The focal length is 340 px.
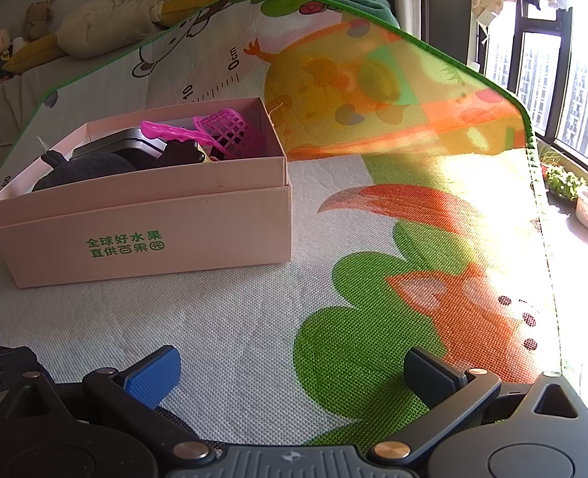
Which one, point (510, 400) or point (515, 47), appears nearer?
point (510, 400)

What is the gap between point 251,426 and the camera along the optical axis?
0.388ft

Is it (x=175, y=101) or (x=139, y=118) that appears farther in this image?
(x=175, y=101)

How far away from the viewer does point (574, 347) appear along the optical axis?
14.0cm

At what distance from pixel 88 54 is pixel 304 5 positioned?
2.836ft

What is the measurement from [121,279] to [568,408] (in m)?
0.23

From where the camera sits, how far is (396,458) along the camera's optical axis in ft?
0.16

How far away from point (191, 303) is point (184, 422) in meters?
0.07

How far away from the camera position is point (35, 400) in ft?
0.21

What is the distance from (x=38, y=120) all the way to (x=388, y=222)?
2.804ft

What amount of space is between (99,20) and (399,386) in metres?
1.26

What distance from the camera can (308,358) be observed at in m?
0.15

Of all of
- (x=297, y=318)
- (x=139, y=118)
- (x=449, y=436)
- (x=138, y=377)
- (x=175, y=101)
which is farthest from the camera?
(x=175, y=101)

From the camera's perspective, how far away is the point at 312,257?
21.1 cm

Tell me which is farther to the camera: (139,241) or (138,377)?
(139,241)

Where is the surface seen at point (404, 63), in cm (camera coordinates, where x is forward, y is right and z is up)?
(39.7, 14.6, 23.6)

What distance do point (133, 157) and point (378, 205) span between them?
0.19m

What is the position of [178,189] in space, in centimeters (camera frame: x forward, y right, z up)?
(17.3, -6.1, 2.7)

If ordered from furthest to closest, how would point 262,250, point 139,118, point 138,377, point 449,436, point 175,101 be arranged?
point 175,101 > point 139,118 > point 262,250 > point 138,377 > point 449,436

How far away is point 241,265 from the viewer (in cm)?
20.2

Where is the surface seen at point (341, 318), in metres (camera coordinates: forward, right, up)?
(0.167, 0.024, -0.040)

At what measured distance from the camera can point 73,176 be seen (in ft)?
0.62

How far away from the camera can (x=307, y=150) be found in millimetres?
384
